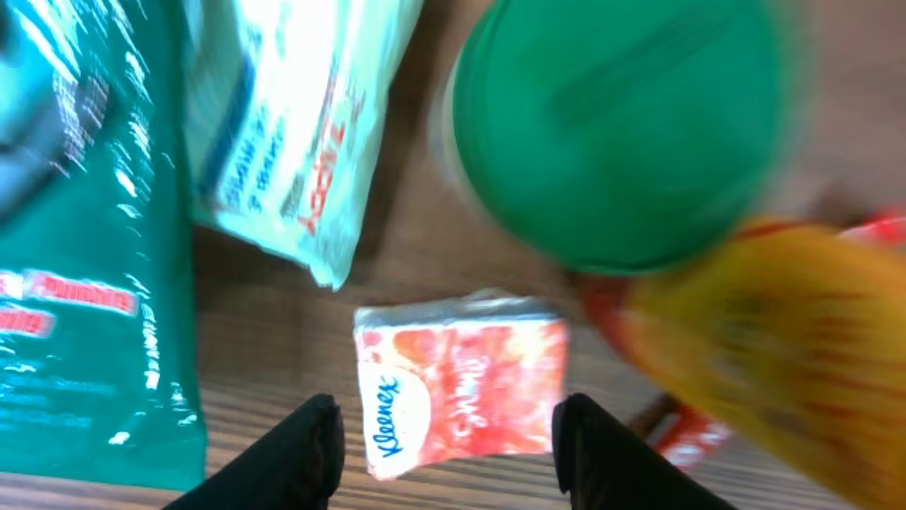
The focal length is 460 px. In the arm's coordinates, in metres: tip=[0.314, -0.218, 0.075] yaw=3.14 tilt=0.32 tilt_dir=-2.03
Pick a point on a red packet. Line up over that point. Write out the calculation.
Red packet: at (460, 356)
Where the gripper would land: (427, 334)
Gap right in the image ≈ 0.011 m
Gap up in the image ≈ -0.008 m
Image right, in the arm's axes = (cos(yaw), sin(yaw)) = (cos(3.14), sin(3.14)) = (-1.000, 0.002)
Image up, in the arm's axes = (-sin(yaw), cos(yaw)) = (-0.002, -1.000)
Move = gap right × image right + gap up × image up = 0.011 × (-1.000, 0.002) + (-0.008) × (-0.002, -1.000) = (-0.011, 0.008) m
New position = tip + move = (0.314, -0.218) + (-0.011, 0.008) = (0.303, -0.210) m
Length of the move = √((-0.011)² + 0.008²) = 0.014 m
Lined up before moving (within 0.02 m)? 0.014 < 0.02, so yes
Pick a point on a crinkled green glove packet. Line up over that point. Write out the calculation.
Crinkled green glove packet: at (102, 424)
Where the gripper would land: (427, 334)
Gap right in the image ≈ -0.089 m
Gap up in the image ≈ -0.018 m
Image right, in the arm's axes = (cos(yaw), sin(yaw)) = (cos(3.14), sin(3.14)) = (-1.000, 0.002)
Image up, in the arm's axes = (-sin(yaw), cos(yaw)) = (-0.002, -1.000)
Move = gap right × image right + gap up × image up = -0.089 × (-1.000, 0.002) + (-0.018) × (-0.002, -1.000) = (0.089, 0.018) m
New position = tip + move = (0.314, -0.218) + (0.089, 0.018) = (0.403, -0.200) m
Length of the move = √(0.089² + 0.018²) = 0.091 m
Lined up before moving (within 0.02 m)? 0.091 ≥ 0.02, so no
